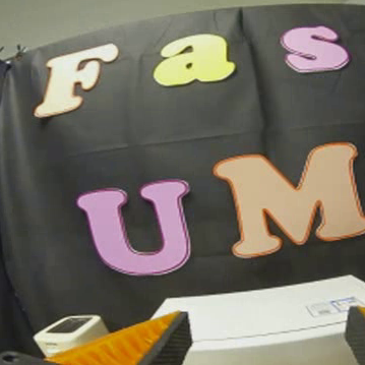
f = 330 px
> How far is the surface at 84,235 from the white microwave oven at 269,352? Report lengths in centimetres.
About 53.5 centimetres, straight-line.
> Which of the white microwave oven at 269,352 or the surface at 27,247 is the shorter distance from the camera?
The white microwave oven at 269,352 is closer to the camera.
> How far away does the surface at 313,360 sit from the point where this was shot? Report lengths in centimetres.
I'd say 34.2 centimetres.
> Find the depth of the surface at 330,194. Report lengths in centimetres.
Roughly 67.4 centimetres.
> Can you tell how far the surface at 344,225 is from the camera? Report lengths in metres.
Estimated at 0.665 metres.
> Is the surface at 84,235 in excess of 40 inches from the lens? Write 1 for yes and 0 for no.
0
